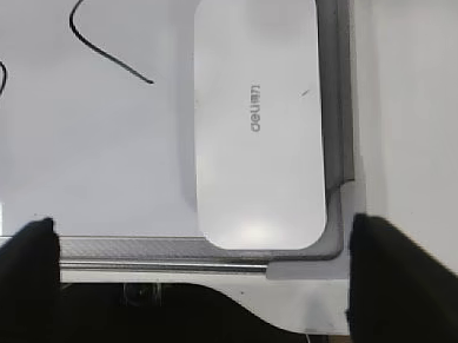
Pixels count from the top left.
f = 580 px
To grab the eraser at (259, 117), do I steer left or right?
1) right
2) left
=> 1
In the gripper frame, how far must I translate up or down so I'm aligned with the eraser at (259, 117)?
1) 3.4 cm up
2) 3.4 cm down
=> 2
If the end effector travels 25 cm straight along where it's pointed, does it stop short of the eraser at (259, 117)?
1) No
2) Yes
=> 1
